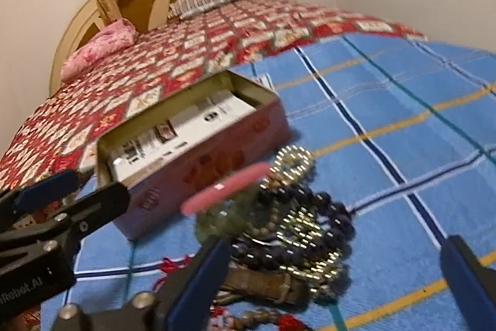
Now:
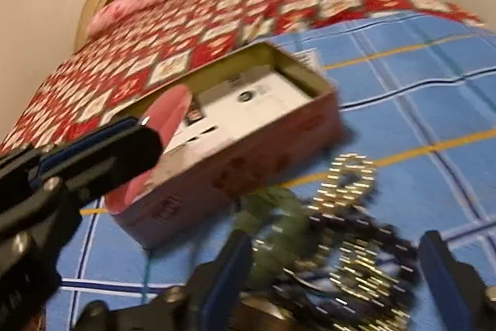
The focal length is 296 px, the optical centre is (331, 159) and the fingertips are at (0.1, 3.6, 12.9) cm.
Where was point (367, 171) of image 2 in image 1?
[305, 158]
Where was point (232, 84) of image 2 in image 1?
[199, 108]
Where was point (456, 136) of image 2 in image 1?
[384, 125]
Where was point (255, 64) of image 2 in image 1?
[218, 89]
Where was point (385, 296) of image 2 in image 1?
[322, 243]
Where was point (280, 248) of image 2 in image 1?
[238, 217]
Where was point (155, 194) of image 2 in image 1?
[138, 187]
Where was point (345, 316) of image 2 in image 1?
[289, 261]
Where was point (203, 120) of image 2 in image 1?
[176, 138]
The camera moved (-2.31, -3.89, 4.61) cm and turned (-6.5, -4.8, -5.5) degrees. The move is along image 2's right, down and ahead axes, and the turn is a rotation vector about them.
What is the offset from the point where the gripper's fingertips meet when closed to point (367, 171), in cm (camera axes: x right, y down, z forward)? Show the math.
Match in image 1: (305, 158)
Lens distortion: small
Corrected for the turn = (305, 158) rotated by (6.5, 4.8, 5.5) degrees = (332, 123)
Disparity in y = 123 − 171 = -48 px
Pixels from centre = 123 − 159 = -36 px
Depth = (focal length × move down − pixels from centre × move ahead) / disparity = (296 × (-3.89) − (-36) × 4.61) / (-48) = (-1151.44 − (-165.96)) / (-48) = -985.48 / (-48) = 20.5 cm
Right of the camera = (x − centre x) × depth / focal length = (367 − 331) × 20.5 / 296 = 2.5 cm
Down from the camera = (y − centre y) × depth / focal length = (171 − 159) × 20.5 / 296 = 0.8 cm
Offset = (right, down, depth) − fingertips = (2.5, 0.8, 20.5) − (0.1, 3.6, 12.9) = (2.4, -2.8, 7.6) cm
Would closing now pinch that exact spot? no
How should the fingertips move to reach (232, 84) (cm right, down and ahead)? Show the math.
Match in image 1: (199, 108)
Lens distortion: too large to triangulate
Estimated depth ≈ 31.3 cm
Right of the camera ≈ -11.1 cm
Down from the camera ≈ -8.4 cm
Offset = (right, down, depth) − fingertips = (-11.1, -8.4, 31.3) − (0.1, 3.6, 12.9) = (-11.2, -12.0, 18.4) cm
Would closing now pinch that exact spot? no
